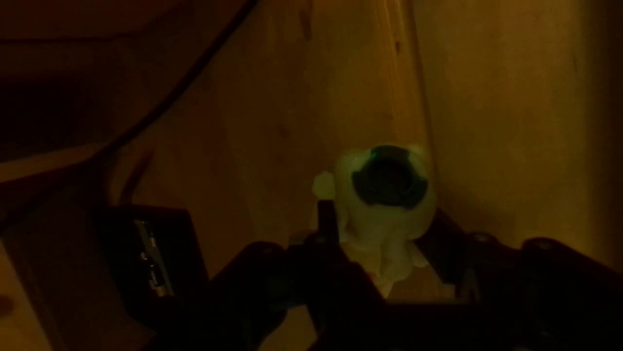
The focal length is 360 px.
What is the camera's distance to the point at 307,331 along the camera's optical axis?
0.370m

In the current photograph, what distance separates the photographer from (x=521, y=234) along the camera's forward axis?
0.361 metres

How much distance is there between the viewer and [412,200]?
14.6 cm

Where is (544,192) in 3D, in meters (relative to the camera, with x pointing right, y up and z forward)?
(0.217, -0.014, 0.337)

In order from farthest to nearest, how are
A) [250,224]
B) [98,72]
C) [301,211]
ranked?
[98,72] → [250,224] → [301,211]

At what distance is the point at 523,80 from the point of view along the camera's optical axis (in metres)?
0.318

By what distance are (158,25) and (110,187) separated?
0.883 feet

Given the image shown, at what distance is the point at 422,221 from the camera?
150mm

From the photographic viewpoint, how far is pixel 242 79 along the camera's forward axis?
30.0cm

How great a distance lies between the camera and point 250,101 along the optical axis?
0.304m

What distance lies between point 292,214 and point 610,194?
27.6 centimetres

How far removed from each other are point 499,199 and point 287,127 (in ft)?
0.757

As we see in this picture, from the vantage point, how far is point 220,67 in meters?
0.312

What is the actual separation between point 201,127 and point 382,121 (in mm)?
204

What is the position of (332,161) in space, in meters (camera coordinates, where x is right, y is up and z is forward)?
(0.014, 0.013, 0.272)

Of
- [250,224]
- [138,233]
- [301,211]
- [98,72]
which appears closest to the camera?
[301,211]

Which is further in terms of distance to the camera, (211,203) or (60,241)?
(60,241)

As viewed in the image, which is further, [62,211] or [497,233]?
[62,211]

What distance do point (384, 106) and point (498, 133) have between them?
17.4 cm

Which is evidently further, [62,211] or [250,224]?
[62,211]

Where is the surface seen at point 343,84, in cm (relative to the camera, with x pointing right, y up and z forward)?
(2.0, 6.4, 24.3)

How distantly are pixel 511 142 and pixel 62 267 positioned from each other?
535 millimetres

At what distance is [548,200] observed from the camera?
337mm
